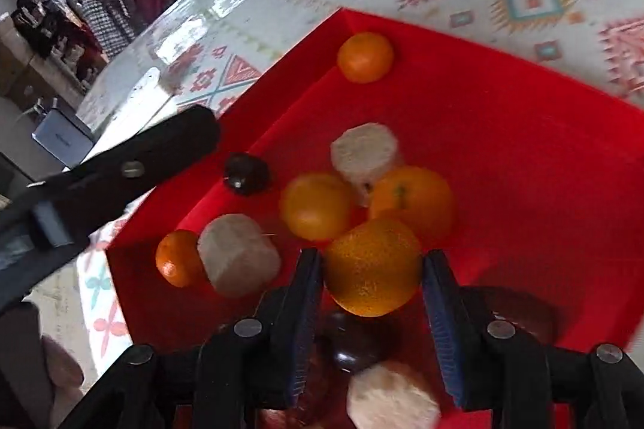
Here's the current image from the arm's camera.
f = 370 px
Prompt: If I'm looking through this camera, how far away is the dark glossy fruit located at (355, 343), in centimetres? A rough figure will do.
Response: 12 centimetres, roughly.

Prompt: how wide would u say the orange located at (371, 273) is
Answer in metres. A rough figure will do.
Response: Something like 0.03 metres.

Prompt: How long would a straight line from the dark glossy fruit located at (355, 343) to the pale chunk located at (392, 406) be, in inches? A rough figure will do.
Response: Close to 1 inch.

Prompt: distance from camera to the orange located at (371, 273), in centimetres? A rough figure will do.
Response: About 11 centimetres from the camera.

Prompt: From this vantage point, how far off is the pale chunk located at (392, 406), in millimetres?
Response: Somewhere near 104 millimetres.

